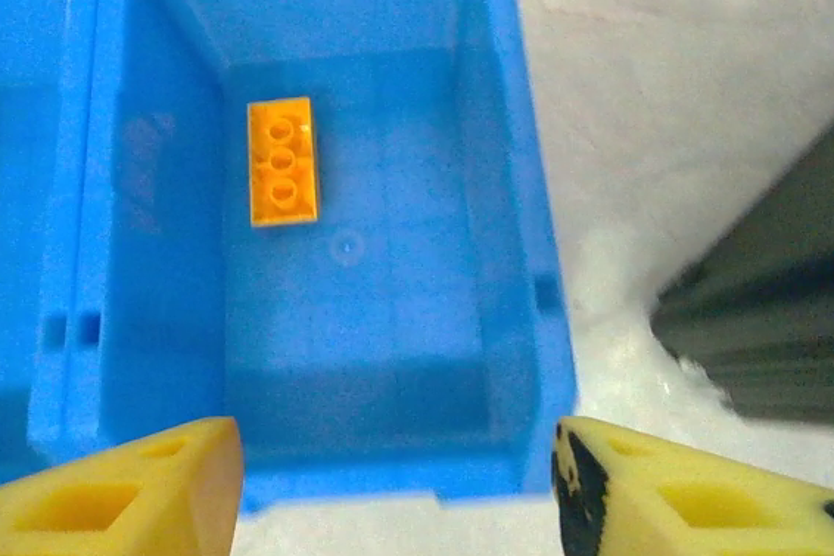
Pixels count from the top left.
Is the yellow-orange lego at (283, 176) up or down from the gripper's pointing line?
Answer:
down
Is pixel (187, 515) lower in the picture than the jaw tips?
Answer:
yes
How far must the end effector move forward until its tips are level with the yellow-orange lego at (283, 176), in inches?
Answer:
7.8 inches
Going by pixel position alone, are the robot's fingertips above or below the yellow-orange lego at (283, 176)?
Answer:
below
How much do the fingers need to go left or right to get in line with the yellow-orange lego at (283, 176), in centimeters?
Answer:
5.3 centimeters left
